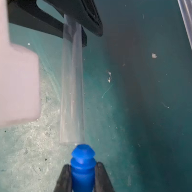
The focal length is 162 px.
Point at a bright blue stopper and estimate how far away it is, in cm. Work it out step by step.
Pixel: (82, 172)
Edge pixels: (71, 169), (94, 171)
Apparent size = √((94 − 71)² + (171 − 169)²) = 23 px
Actual size ≈ 1.2 cm
Depth = focal length × actual size / apparent size = 162 × 1.2 / 23 = 8.5 cm
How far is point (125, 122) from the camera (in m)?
0.193
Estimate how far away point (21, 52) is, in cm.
5.6
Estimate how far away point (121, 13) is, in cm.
22.8
